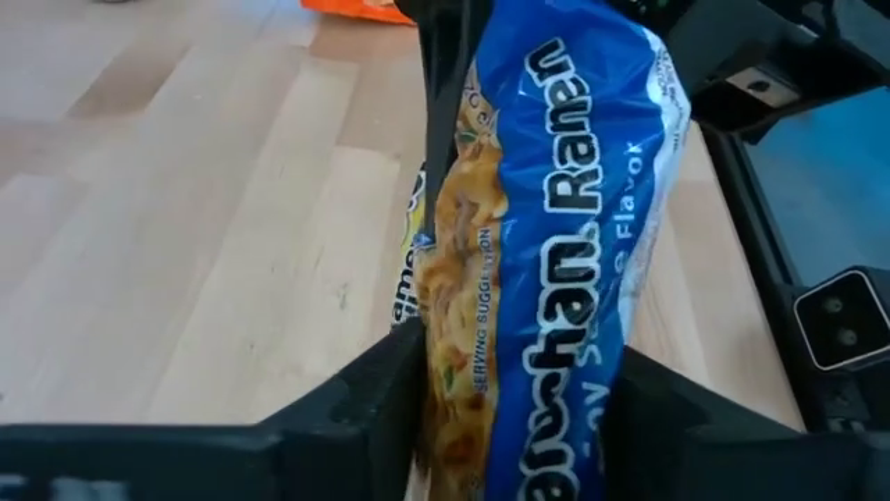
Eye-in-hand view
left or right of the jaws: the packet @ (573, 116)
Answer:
The lateral correction needed for the packet @ (573, 116) is to the right.
